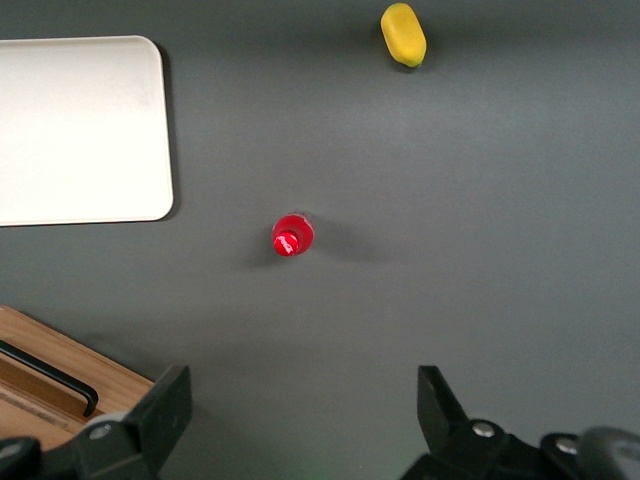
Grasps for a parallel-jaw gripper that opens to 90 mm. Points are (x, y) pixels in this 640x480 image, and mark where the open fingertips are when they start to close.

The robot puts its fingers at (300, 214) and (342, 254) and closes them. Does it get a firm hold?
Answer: No

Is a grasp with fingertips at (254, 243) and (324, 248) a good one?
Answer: Yes

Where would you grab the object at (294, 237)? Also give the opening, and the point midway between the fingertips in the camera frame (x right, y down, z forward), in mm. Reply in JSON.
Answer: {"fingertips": [[272, 216], [313, 258]], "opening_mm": 68, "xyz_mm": [-37, -3, 456]}

